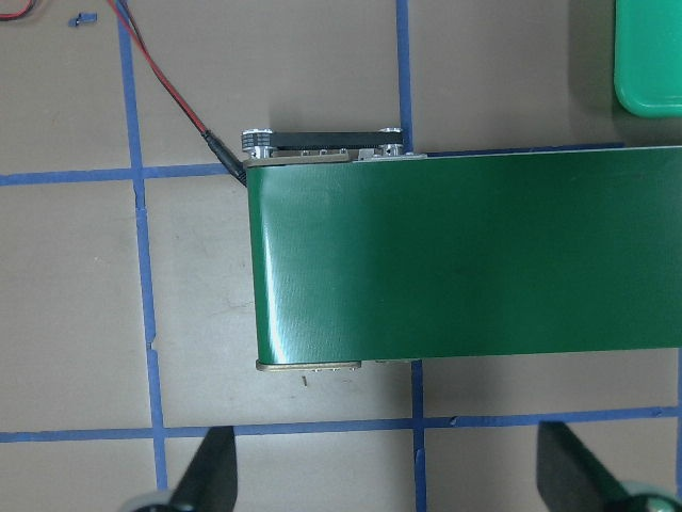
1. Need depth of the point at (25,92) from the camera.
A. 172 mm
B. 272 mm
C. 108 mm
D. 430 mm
D
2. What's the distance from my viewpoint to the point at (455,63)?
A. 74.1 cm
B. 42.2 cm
B
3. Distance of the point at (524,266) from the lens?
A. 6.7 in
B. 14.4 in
B
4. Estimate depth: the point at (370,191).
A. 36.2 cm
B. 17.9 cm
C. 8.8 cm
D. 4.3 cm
A
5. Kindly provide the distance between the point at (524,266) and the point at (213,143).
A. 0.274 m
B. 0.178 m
A
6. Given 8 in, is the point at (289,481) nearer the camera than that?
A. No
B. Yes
A
